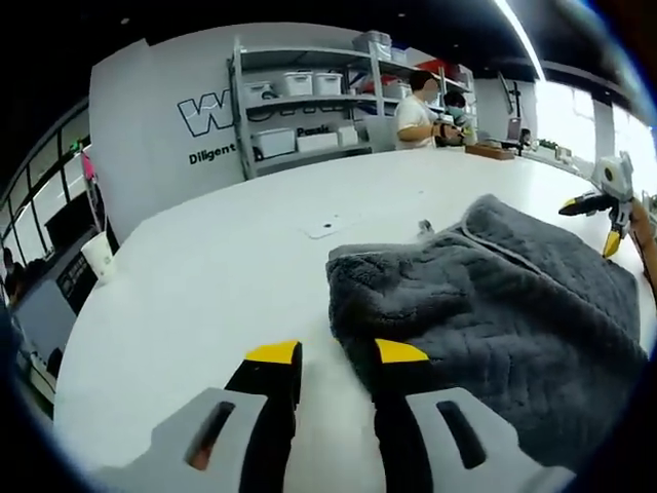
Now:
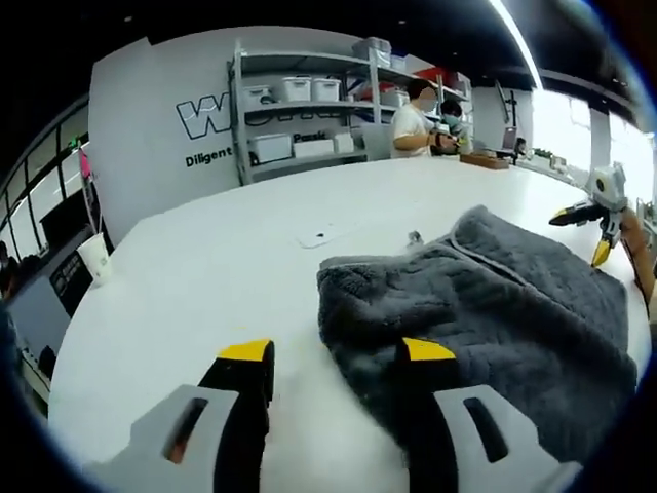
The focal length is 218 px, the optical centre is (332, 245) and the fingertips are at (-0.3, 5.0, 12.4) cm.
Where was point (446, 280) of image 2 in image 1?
[461, 269]
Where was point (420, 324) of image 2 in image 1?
[436, 315]
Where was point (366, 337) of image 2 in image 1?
[381, 331]
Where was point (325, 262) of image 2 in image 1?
[334, 251]
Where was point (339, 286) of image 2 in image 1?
[351, 276]
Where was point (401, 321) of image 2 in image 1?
[417, 313]
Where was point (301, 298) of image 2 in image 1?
[309, 292]
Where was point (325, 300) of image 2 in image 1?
[336, 292]
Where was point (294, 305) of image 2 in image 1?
[302, 299]
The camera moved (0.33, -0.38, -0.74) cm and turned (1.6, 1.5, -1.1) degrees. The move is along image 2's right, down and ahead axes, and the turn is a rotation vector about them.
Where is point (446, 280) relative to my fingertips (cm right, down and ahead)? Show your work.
In image 1: (461, 269)
Lens distortion: too large to triangulate
Estimated depth ≈ 17.9 cm
Right of the camera ≈ 10.4 cm
Down from the camera ≈ 3.3 cm
From the fingertips = (right, down, depth) - fingertips = (10.4, 3.3, 17.9) - (-0.3, 5.0, 12.4) = (10.7, -1.7, 5.5) cm
Between the fingers? no
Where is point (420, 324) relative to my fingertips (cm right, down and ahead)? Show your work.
In image 1: (436, 315)
Lens distortion: too large to triangulate
Estimated depth ≈ 14.3 cm
Right of the camera ≈ 6.4 cm
Down from the camera ≈ 5.8 cm
From the fingertips = (right, down, depth) - fingertips = (6.4, 5.8, 14.3) - (-0.3, 5.0, 12.4) = (6.7, 0.8, 1.9) cm
Between the fingers? no
